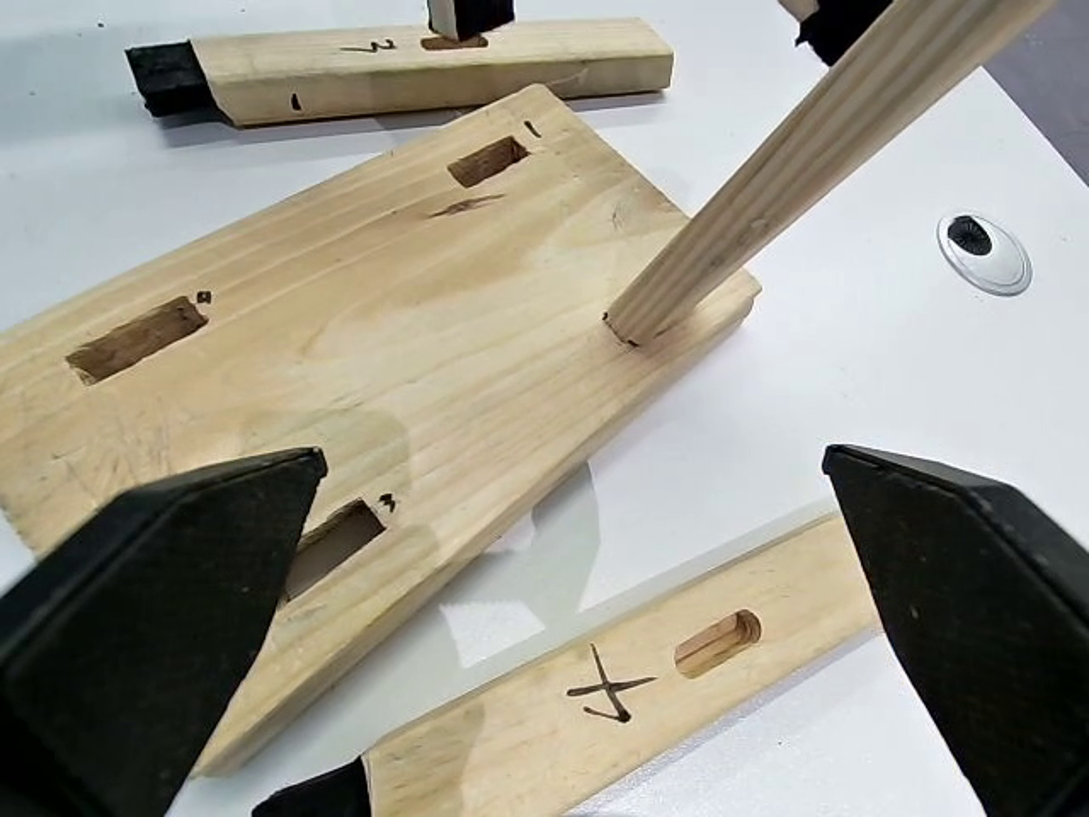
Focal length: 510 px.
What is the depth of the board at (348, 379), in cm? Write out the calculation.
True size ≈ 14.7 cm
Edge pixels: (218, 231), (490, 542)
Apparent size = √((490 − 218)² + (542 − 231)²) = 413 px
Depth = focal length × true size ÷ apparent size = 510 × 14.7 ÷ 413 = 18.2 cm
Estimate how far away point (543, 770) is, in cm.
13.5
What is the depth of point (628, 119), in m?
0.274
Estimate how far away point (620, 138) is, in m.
0.268
